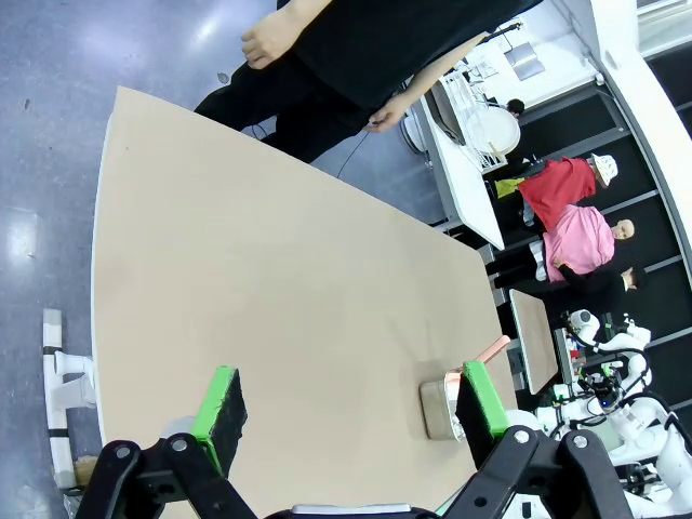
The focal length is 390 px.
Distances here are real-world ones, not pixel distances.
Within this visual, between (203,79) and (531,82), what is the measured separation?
3355mm

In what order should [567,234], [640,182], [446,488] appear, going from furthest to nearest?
[640,182] > [567,234] > [446,488]

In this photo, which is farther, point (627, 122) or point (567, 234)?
point (627, 122)

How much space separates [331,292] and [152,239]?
267mm

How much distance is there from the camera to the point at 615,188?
3.06 m

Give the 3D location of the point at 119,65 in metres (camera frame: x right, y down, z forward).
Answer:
(-0.934, -0.826, 1.280)

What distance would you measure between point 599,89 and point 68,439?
468.5 centimetres

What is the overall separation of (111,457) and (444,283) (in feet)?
2.87

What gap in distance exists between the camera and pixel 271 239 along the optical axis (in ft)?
1.60

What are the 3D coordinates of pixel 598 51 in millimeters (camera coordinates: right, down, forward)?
(2478, -2102, 2864)

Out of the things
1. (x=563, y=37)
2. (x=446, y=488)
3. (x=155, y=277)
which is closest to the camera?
(x=155, y=277)

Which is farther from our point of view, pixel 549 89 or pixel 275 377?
pixel 549 89

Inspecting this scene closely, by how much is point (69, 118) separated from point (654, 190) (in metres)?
4.21

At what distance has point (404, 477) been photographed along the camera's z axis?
538 millimetres

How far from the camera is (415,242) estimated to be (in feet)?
2.77

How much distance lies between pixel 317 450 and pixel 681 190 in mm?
3782

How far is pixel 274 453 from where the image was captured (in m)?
0.38

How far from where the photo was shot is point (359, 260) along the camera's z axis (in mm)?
637

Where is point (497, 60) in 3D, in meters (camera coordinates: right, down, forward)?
(1.609, -2.175, 3.545)

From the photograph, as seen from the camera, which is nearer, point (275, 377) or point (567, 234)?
point (275, 377)

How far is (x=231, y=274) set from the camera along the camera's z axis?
41.6 cm

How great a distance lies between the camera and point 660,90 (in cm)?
261.3

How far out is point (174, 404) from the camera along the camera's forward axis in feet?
1.02
